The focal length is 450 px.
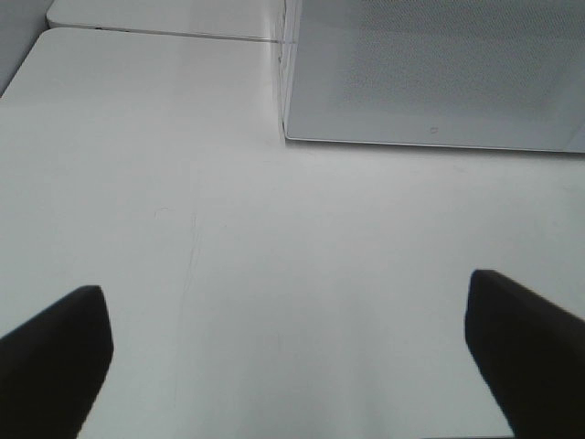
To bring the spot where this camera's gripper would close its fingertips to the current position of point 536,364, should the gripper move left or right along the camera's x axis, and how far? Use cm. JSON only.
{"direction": "right", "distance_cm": 5.0}

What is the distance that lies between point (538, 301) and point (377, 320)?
319 mm

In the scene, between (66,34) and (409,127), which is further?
(66,34)

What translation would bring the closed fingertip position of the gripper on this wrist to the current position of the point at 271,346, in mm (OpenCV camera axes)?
(-16, 92, 261)

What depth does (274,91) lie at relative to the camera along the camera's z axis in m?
0.622

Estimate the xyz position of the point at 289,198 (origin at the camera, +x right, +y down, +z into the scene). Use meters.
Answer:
(-0.002, -0.001, 0.494)

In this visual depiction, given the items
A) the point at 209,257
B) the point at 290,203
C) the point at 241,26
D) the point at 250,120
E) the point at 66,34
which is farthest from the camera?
the point at 241,26

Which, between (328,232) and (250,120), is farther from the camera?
(250,120)

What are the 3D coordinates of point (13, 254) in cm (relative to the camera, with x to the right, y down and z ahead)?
(-25.6, 5.1, 42.0)

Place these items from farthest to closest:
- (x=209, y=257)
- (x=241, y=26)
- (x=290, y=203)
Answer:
(x=241, y=26) > (x=290, y=203) > (x=209, y=257)

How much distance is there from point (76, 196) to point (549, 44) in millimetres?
505

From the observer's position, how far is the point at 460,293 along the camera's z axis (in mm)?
432

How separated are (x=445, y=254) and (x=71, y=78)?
51.7 centimetres

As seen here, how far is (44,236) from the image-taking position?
435 millimetres

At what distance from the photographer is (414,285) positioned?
17.09 inches

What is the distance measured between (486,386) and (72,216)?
16.17 inches

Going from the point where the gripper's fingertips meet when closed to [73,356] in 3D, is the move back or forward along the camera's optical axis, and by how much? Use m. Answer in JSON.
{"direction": "back", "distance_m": 0.019}

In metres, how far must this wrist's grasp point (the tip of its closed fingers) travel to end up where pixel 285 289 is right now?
0.303

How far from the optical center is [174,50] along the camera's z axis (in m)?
0.668

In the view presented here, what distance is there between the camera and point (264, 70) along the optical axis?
2.143ft

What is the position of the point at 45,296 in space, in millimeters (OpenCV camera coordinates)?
(-213, 84, 395)

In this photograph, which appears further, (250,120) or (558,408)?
(250,120)

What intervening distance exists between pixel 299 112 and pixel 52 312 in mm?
425

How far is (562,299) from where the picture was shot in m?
0.436

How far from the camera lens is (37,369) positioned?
8.9 centimetres

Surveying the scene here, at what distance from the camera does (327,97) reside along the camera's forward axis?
0.488 m

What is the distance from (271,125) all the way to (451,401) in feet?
1.196
